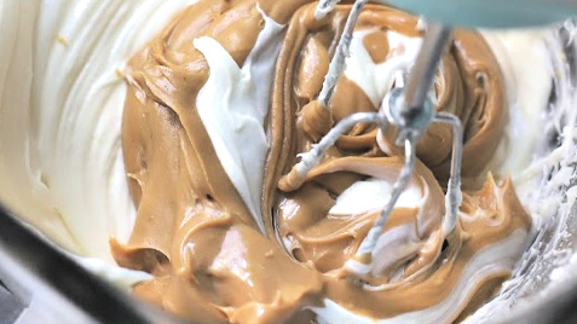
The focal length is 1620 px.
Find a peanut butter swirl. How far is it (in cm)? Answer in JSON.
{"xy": [333, 195], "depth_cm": 41.9}
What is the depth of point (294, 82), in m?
0.43
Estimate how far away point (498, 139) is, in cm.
43.7
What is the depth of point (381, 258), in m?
0.40
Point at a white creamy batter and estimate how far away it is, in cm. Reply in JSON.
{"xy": [119, 5], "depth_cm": 45.5}
